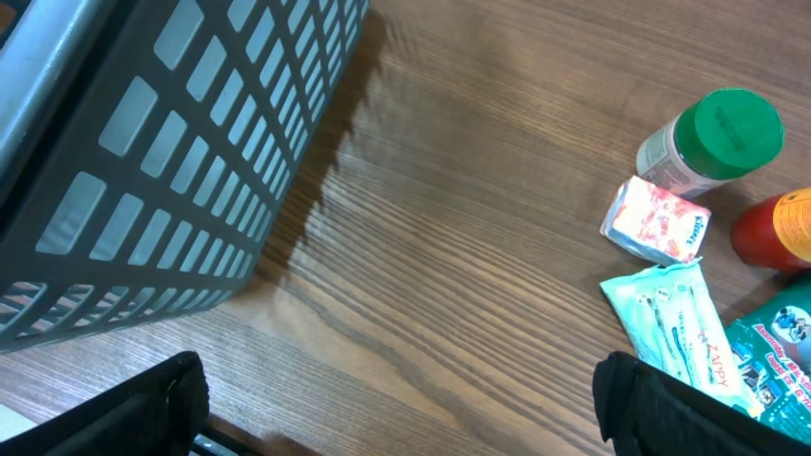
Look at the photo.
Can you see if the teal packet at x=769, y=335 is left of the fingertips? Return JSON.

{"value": false}

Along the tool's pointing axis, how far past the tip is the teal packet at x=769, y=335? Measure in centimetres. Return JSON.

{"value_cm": 19.0}

